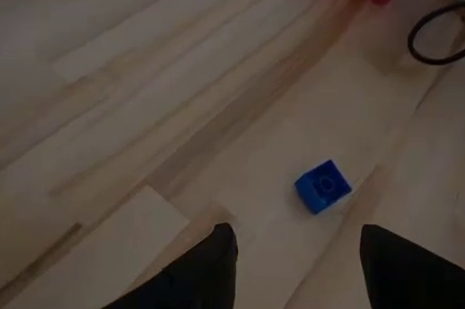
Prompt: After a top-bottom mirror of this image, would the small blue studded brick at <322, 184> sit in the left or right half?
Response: right

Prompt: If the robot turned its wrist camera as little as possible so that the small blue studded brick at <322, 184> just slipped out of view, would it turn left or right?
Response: left

